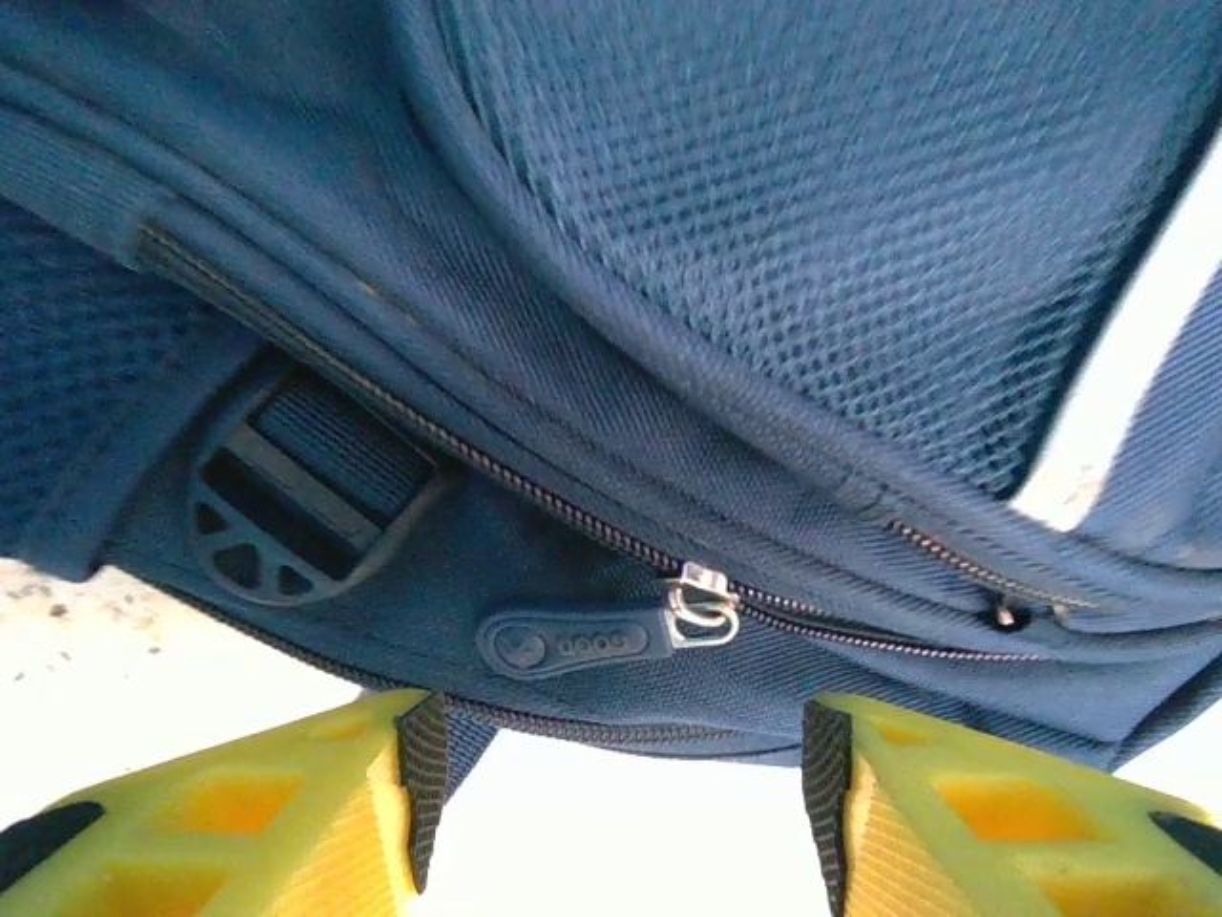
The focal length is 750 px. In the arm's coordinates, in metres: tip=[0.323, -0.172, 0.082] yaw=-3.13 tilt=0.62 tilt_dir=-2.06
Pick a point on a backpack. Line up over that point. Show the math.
Backpack: pixel (634, 377)
Spot straight below the gripper: (574, 689)
Error right in the picture ~ -0.003 m
Error up in the picture ~ 0.043 m
Picture right, in the arm's axes = (cos(yaw), sin(yaw)) = (cos(-3.13), sin(-3.13)) = (-1.000, -0.012)
Picture up, in the arm's axes = (-sin(yaw), cos(yaw)) = (0.012, -1.000)
Move = error right * picture right + error up * picture up = -0.003 * (-1.000, -0.012) + 0.043 * (0.012, -1.000) = (0.004, -0.043) m
Target = tip + move = (0.323, -0.172) + (0.004, -0.043) = (0.327, -0.215) m
Distance to move = sqrt(0.004**2 + (-0.043)**2) = 0.043 m
Lined up before the move (within 0.02 m)? 0.043 >= 0.02, so no
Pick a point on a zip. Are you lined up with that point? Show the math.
Zip: pixel (783, 612)
Spot straight below the gripper: (574, 689)
Error right in the picture ~ 0.025 m
Error up in the picture ~ 0.014 m
Picture right, in the arm's axes = (cos(yaw), sin(yaw)) = (cos(-3.13), sin(-3.13)) = (-1.000, -0.012)
Picture up, in the arm's axes = (-sin(yaw), cos(yaw)) = (0.012, -1.000)
Move = error right * picture right + error up * picture up = 0.025 * (-1.000, -0.012) + 0.014 * (0.012, -1.000) = (-0.025, -0.014) m
Target = tip + move = (0.323, -0.172) + (-0.025, -0.014) = (0.298, -0.186) m
Distance to move = sqrt((-0.025)**2 + (-0.014)**2) = 0.029 m
Lined up (within 0.02 m)? 0.029 >= 0.02, so no
